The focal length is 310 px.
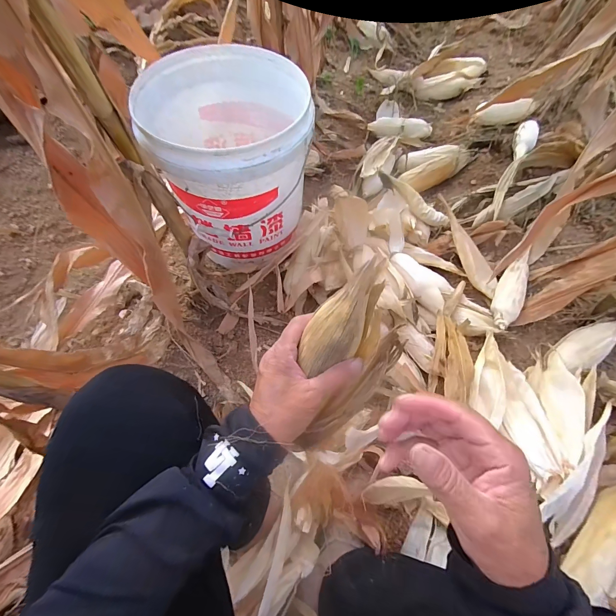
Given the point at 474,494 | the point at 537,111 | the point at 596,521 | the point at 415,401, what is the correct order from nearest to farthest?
1. the point at 474,494
2. the point at 415,401
3. the point at 596,521
4. the point at 537,111

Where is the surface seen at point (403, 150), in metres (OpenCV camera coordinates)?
(0.322, -0.531, 1.051)

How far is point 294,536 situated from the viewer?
0.495m

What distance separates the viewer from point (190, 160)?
0.483m

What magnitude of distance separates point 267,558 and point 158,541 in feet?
1.037

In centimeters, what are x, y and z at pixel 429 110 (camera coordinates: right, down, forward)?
(45.2, -73.3, 116.1)

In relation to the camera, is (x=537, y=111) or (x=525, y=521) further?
(x=537, y=111)

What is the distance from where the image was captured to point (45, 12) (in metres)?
0.325

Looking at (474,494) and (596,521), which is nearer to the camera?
(474,494)

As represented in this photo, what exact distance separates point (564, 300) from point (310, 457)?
56.6 cm

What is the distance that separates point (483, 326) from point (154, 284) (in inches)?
25.56

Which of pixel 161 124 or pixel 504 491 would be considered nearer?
pixel 504 491

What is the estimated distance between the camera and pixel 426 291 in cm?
68.6

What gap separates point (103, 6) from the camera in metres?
0.589

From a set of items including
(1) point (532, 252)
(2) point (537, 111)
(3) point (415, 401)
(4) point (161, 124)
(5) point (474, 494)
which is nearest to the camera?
(5) point (474, 494)

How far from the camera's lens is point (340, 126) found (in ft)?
3.460

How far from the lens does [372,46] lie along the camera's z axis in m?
1.293

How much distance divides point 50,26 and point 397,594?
824 millimetres

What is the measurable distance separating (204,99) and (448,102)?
3.096ft

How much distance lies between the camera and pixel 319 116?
1047 mm

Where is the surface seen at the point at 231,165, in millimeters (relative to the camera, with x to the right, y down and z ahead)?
(-120, -223, 488)

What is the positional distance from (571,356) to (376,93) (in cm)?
111.3

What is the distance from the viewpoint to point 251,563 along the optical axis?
456mm
